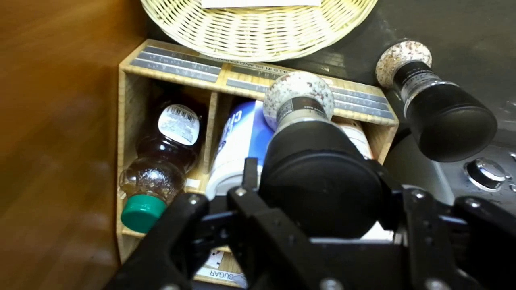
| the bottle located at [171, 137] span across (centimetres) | 6 |
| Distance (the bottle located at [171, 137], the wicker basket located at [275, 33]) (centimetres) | 16 |
